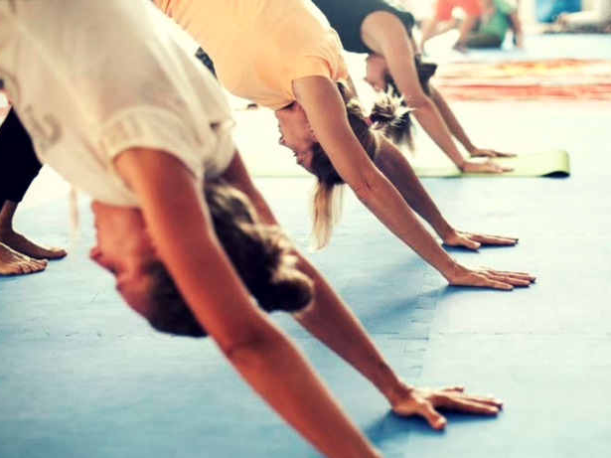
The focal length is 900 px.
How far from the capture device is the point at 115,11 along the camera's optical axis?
4.91 feet

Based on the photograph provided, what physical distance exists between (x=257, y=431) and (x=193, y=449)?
16 centimetres

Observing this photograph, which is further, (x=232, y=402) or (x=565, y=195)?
(x=565, y=195)

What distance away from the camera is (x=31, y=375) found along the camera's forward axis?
2.46 meters

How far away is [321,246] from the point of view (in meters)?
3.01

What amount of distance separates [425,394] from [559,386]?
0.35m

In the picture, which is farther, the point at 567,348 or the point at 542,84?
the point at 542,84

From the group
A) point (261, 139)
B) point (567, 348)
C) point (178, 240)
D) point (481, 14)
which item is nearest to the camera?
point (178, 240)

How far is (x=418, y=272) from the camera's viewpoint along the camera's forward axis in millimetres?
3097

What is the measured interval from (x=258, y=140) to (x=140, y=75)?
13.1 ft

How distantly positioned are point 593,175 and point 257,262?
2.98m

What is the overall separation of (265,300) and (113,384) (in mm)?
991

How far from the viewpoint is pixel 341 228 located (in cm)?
365

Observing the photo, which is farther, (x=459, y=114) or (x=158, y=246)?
(x=459, y=114)

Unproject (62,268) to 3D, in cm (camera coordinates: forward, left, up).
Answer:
(336, 91, -15)

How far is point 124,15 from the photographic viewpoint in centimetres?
149

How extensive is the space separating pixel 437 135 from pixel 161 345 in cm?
199

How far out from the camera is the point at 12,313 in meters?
2.92

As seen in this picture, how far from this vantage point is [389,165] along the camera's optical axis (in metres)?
3.24

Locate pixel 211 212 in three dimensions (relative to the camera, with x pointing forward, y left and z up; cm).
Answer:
(145, 15, 3)

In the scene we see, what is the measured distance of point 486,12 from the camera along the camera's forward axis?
353 inches

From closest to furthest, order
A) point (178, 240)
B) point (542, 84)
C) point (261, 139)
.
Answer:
point (178, 240), point (261, 139), point (542, 84)

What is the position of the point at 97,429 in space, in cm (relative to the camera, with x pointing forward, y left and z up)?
(212, 49, -48)
